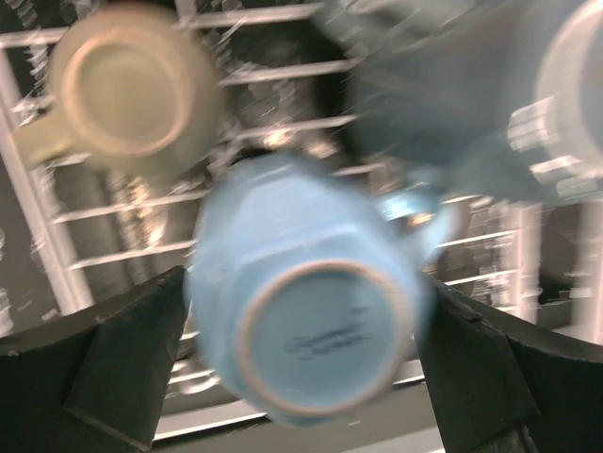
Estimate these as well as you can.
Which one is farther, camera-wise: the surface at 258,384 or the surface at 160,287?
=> the surface at 160,287
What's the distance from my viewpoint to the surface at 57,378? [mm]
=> about 70 mm
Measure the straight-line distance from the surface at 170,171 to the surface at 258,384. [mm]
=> about 88 mm
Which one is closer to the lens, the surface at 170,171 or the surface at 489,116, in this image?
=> the surface at 489,116
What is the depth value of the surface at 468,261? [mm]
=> about 280 mm
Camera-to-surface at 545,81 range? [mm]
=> about 88 mm
